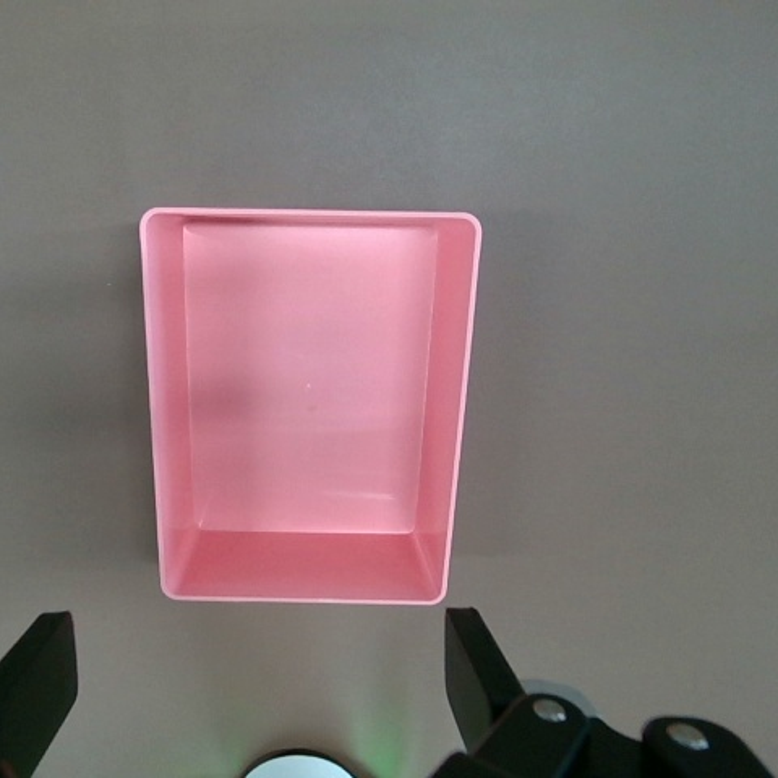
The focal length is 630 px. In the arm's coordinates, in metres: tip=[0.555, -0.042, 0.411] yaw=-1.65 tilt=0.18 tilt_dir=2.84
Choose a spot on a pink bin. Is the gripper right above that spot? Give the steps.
Pink bin: pixel (310, 331)
Going straight down, the gripper lands at: (302, 326)
Error right in the image ≈ 0.006 m
Error up in the image ≈ -0.006 m
Image right, in the arm's axes = (cos(yaw), sin(yaw)) = (cos(-1.65), sin(-1.65)) = (-0.079, -0.997)
Image up, in the arm's axes = (-sin(yaw), cos(yaw)) = (0.997, -0.079)
Move = error right × image right + error up × image up = 0.006 × (-0.079, -0.997) + (-0.006) × (0.997, -0.079) = (-0.006, -0.006) m
Goal = tip + move = (0.555, -0.042) + (-0.006, -0.006) = (0.549, -0.048) m
Length of the move = √((-0.006)² + (-0.006)²) = 0.008 m
Lined up (within 0.02 m)? 0.008 < 0.02, so yes
